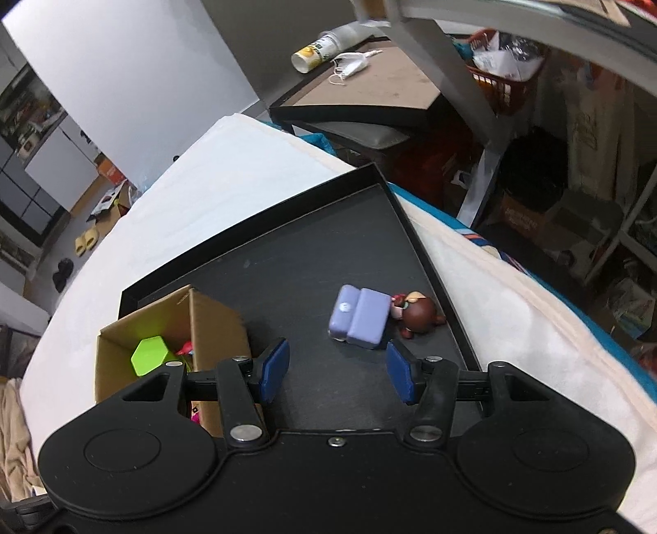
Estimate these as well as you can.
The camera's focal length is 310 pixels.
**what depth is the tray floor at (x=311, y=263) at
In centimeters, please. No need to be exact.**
~33 cm

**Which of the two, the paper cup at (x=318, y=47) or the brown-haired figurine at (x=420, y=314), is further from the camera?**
The paper cup

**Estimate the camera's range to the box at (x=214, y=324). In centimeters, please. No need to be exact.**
~24 cm

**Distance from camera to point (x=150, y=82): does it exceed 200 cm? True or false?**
False

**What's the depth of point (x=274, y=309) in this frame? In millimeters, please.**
~314 mm

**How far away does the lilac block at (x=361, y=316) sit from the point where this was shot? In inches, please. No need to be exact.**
~9 in

